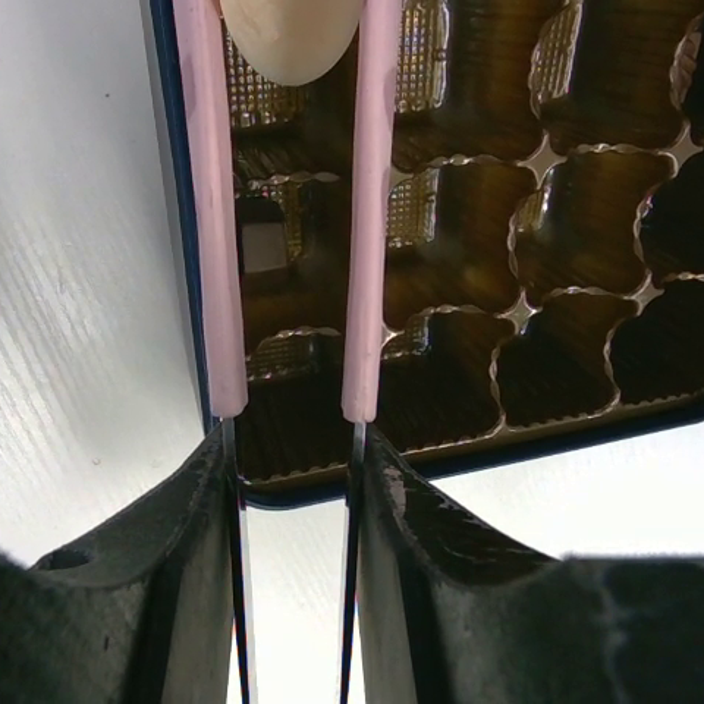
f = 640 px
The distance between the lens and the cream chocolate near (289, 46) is 121 mm.
